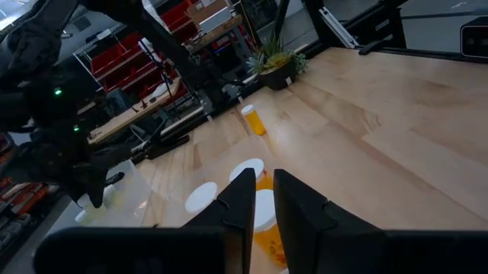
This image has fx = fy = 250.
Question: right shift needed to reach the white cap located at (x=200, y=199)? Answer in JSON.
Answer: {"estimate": false}

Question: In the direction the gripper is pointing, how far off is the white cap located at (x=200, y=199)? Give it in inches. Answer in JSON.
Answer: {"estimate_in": 5.9}

